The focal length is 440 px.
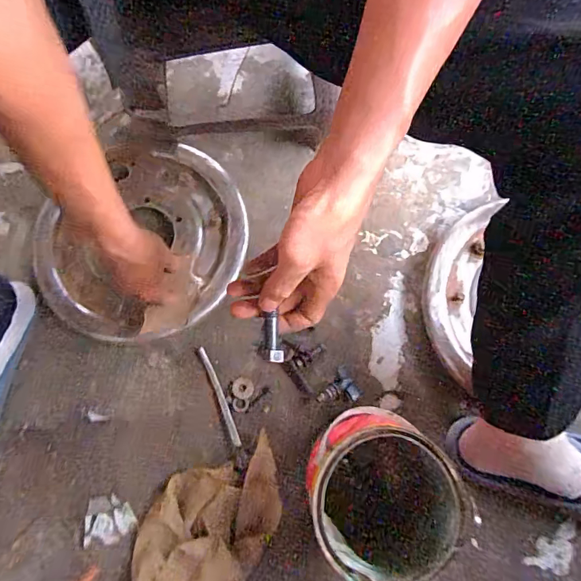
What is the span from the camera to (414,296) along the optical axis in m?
0.641

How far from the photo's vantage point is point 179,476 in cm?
58.9

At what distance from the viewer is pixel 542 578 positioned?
57.1 centimetres

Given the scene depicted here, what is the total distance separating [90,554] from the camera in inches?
22.83

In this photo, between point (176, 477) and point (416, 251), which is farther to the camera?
point (416, 251)

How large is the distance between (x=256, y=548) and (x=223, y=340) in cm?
25.6

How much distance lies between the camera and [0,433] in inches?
23.05

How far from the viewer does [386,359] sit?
628 millimetres

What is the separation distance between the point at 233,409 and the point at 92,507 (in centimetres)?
22.2

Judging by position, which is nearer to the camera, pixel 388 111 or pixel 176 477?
pixel 388 111

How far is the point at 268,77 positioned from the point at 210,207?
251mm

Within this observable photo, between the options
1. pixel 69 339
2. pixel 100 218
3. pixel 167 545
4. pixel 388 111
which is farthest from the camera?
pixel 69 339

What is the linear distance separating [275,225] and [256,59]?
11.21 inches

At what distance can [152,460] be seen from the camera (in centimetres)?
60.4

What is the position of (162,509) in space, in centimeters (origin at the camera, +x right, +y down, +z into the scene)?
(-16.3, 27.7, 57.5)

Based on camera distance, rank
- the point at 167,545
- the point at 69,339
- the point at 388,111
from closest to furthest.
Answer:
the point at 388,111 < the point at 167,545 < the point at 69,339

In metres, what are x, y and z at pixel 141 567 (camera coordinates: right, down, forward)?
(-0.180, 0.333, 0.550)

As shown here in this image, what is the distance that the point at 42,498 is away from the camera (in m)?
0.589

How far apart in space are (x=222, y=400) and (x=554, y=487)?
16.05 inches

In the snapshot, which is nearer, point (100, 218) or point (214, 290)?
point (100, 218)

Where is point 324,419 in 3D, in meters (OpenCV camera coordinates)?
(0.046, 0.172, 0.604)

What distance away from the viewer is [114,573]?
57.4 centimetres

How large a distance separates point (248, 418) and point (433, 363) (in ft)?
0.856
